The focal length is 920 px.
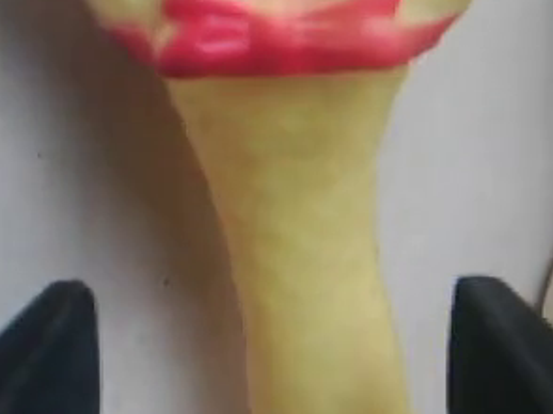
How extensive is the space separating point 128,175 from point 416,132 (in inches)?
2.78

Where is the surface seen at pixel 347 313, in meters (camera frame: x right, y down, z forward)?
(0.011, 0.016, 0.142)

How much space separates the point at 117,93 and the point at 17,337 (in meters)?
0.062

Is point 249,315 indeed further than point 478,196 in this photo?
No

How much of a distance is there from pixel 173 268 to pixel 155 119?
1.07 inches

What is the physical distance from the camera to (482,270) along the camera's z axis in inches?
8.73

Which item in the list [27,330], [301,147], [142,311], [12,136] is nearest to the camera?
[27,330]

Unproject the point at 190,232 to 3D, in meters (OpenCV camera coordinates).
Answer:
(-0.015, 0.004, 0.168)

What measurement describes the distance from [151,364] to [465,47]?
97 millimetres

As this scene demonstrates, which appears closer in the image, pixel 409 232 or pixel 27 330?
pixel 27 330

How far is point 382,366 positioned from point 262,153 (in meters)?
0.044

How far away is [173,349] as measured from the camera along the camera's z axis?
0.562ft

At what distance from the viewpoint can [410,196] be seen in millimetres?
203

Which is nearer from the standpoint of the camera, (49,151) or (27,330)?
(27,330)

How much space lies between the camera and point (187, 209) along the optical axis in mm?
167

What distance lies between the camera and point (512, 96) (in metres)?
0.218

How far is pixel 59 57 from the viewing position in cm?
14.7

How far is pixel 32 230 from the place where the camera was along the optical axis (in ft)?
0.492

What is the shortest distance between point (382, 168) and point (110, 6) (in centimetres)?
9.4

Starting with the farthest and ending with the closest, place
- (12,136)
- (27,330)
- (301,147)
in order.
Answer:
(12,136) > (301,147) > (27,330)

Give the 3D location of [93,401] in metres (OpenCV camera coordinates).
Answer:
(-0.022, 0.023, 0.114)

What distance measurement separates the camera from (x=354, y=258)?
13.9 centimetres

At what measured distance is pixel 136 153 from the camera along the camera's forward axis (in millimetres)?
158
